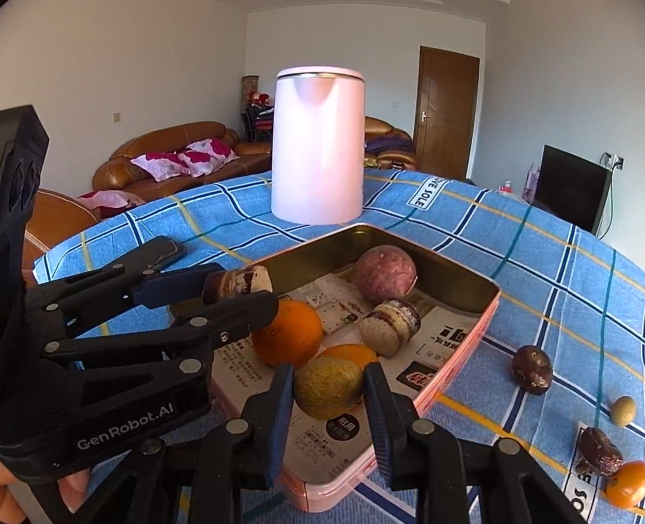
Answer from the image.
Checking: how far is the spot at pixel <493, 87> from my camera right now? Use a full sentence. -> Judging by eye, the spot at pixel <493, 87> is 2.85 m from the camera.
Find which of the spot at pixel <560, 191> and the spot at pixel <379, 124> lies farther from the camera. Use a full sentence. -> Between the spot at pixel <560, 191> and the spot at pixel <379, 124>, the one lying at greater depth is the spot at pixel <379, 124>.
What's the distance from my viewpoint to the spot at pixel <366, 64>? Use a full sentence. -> The camera is separated from the spot at pixel <366, 64> by 3.46 m.
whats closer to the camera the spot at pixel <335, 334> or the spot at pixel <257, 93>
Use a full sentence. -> Between the spot at pixel <335, 334> and the spot at pixel <257, 93>, the one that comes first in depth is the spot at pixel <335, 334>.
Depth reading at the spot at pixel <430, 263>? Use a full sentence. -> Judging by eye, the spot at pixel <430, 263> is 0.24 m from the camera.
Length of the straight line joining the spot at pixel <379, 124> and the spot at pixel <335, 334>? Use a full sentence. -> The direct distance between the spot at pixel <379, 124> and the spot at pixel <335, 334> works out to 3.91 m.
